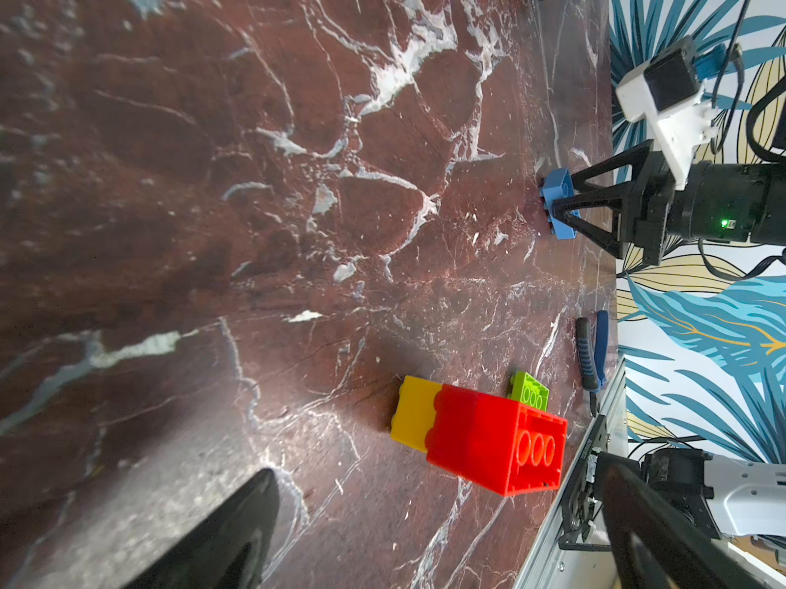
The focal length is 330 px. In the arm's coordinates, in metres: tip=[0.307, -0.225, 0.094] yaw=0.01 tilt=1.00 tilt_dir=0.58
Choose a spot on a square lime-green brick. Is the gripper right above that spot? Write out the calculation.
Square lime-green brick: pixel (528, 391)
Going straight down, the gripper lands at: (297, 419)
Gap right in the picture ≈ 0.212 m
Gap up in the picture ≈ -0.033 m (measured in the arm's xy plane; from this camera angle, the point appears above the landing spot)
Picture right, in the arm's axes = (cos(yaw), sin(yaw)) = (cos(0.01), sin(0.01)) = (1.000, 0.010)
Picture up, in the arm's axes = (-sin(yaw), cos(yaw)) = (-0.010, 1.000)
Move = gap right × picture right + gap up × picture up = 0.212 × (1.000, 0.010) + (-0.033) × (-0.010, 1.000) = (0.212, -0.031) m
Target = tip + move = (0.307, -0.225) + (0.212, -0.031) = (0.519, -0.256) m
Length of the move = √(0.212² + (-0.031)²) = 0.214 m
Lined up (within 0.02 m)? 0.214 ≥ 0.02, so no
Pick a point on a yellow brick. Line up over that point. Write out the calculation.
Yellow brick: pixel (413, 420)
Going straight down, the gripper lands at: (297, 419)
Gap right in the picture ≈ 0.050 m
Gap up in the picture ≈ -0.010 m
Picture right, in the arm's axes = (cos(yaw), sin(yaw)) = (cos(0.01), sin(0.01)) = (1.000, 0.010)
Picture up, in the arm's axes = (-sin(yaw), cos(yaw)) = (-0.010, 1.000)
Move = gap right × picture right + gap up × picture up = 0.050 × (1.000, 0.010) + (-0.010) × (-0.010, 1.000) = (0.050, -0.009) m
Target = tip + move = (0.307, -0.225) + (0.050, -0.009) = (0.357, -0.234) m
Length of the move = √(0.050² + (-0.009)²) = 0.051 m
Lined up to begin with (within 0.02 m)? 0.051 ≥ 0.02, so no
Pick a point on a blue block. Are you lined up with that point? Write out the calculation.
Blue block: pixel (557, 182)
Going straight down, the gripper lands at: (297, 419)
Gap right in the picture ≈ 0.257 m
Gap up in the picture ≈ 0.154 m
Picture right, in the arm's axes = (cos(yaw), sin(yaw)) = (cos(0.01), sin(0.01)) = (1.000, 0.010)
Picture up, in the arm's axes = (-sin(yaw), cos(yaw)) = (-0.010, 1.000)
Move = gap right × picture right + gap up × picture up = 0.257 × (1.000, 0.010) + 0.154 × (-0.010, 1.000) = (0.255, 0.157) m
Target = tip + move = (0.307, -0.225) + (0.255, 0.157) = (0.562, -0.068) m
Length of the move = √(0.255² + 0.157²) = 0.299 m
Lined up (within 0.02 m)? 0.299 ≥ 0.02, so no
